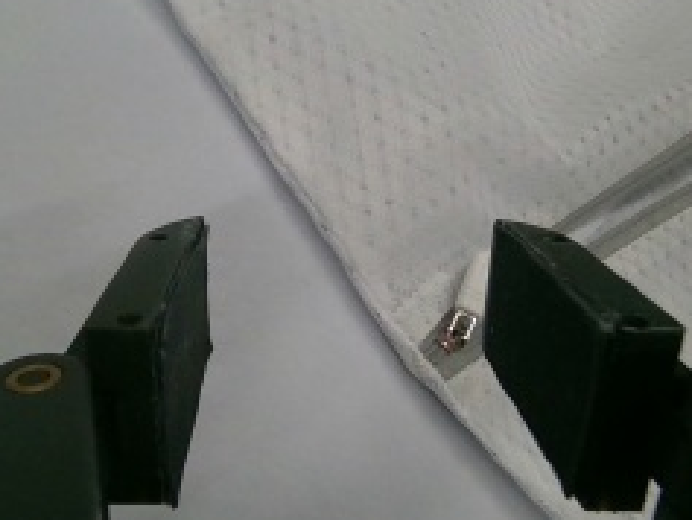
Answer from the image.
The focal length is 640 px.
Prompt: Which has the lower depth value, the spot at pixel (x=468, y=138) or the spot at pixel (x=202, y=255)?
Response: spot at pixel (x=202, y=255)

Prompt: distance camera the spot at pixel (x=138, y=387)
Give it in centimeters. Roughly is fine. Just the number.
Response: 7

Prompt: Compared with the spot at pixel (x=687, y=284), is the spot at pixel (x=407, y=273) closer to the camera? Yes or no?
Response: Yes.

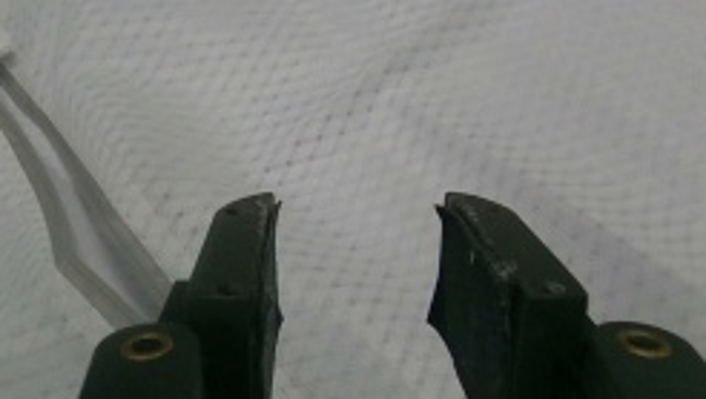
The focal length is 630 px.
Prompt: distance camera the spot at pixel (x=383, y=291)
Give it in centimeters. Roughly is fine. Just the number.
Response: 18

Prompt: Compared with the spot at pixel (x=153, y=150), is the spot at pixel (x=670, y=317) closer to the camera? Yes or no?
Response: Yes.

